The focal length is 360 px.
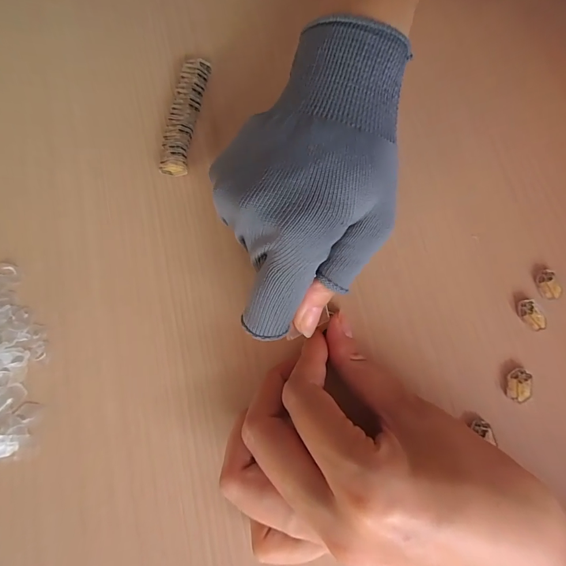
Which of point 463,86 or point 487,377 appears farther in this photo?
point 463,86

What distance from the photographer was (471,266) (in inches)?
8.12

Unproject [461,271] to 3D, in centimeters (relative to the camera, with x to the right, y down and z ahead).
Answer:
(10.0, -0.8, 20.6)

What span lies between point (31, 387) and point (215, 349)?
0.097 m

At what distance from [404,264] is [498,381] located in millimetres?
73

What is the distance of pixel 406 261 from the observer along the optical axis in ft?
0.692

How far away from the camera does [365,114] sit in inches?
5.96

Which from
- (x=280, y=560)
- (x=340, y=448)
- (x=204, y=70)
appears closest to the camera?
(x=340, y=448)

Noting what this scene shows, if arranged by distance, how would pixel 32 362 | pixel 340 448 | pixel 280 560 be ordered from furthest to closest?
pixel 32 362 → pixel 280 560 → pixel 340 448

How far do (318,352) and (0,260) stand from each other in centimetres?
18.7

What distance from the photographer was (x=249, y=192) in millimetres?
147

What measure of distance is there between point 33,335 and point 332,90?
0.198 m

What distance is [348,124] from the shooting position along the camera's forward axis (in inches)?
5.86

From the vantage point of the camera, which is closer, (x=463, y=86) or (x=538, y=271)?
(x=538, y=271)

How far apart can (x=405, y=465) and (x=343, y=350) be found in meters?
0.057

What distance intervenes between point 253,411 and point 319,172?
105 mm

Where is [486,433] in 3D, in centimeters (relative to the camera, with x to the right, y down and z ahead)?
(9.7, 7.0, 18.4)

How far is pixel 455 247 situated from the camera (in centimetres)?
21.1

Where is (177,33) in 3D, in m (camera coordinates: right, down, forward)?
(-0.074, -0.176, 0.235)

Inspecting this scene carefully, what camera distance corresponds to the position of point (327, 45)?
15.5 centimetres

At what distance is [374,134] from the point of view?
0.496 feet

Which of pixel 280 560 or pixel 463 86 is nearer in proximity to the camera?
pixel 280 560

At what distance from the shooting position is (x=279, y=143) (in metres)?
0.151
